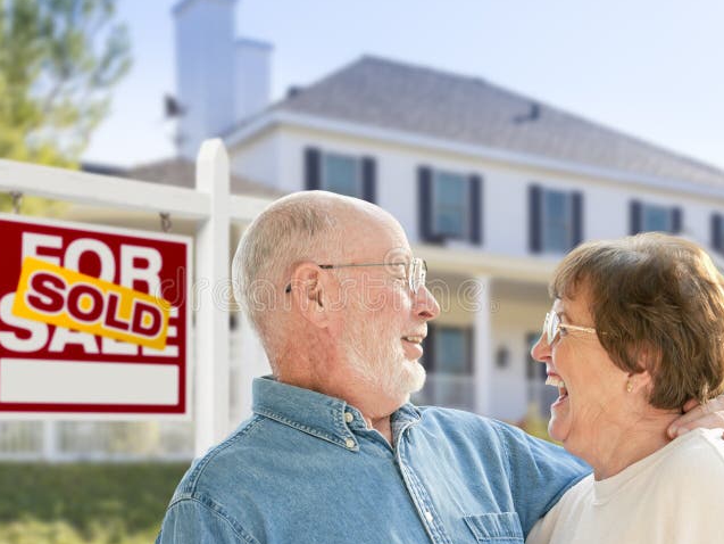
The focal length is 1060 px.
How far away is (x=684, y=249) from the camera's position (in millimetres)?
2114

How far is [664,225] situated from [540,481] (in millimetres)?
18017

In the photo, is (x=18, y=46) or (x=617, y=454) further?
(x=18, y=46)

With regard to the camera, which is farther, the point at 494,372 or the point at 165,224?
the point at 494,372

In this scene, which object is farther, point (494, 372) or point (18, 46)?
point (494, 372)

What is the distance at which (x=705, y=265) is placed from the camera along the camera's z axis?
210 centimetres

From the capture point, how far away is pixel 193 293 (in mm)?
3112

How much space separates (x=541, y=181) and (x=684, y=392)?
16404mm

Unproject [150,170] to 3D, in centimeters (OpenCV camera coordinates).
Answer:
(-314, -151, 1562)

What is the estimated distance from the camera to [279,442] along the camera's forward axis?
2.14m

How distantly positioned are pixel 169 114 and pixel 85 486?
9811 mm

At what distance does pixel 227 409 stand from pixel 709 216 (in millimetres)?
18826

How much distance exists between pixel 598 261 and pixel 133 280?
4.43 feet

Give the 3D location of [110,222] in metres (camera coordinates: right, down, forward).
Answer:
(-3.15, -0.62, 13.15)

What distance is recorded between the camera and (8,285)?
8.98 ft

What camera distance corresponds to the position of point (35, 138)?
1112 centimetres

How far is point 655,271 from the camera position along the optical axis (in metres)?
2.07

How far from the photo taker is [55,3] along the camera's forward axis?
1167cm

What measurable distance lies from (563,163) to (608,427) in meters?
16.5

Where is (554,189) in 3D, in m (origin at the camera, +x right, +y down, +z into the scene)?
(3.31, -1.42, 18.35)

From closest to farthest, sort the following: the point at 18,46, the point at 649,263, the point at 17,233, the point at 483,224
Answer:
1. the point at 649,263
2. the point at 17,233
3. the point at 18,46
4. the point at 483,224

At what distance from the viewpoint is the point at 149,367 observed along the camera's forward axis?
2.97 meters

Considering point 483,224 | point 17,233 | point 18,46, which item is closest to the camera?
point 17,233
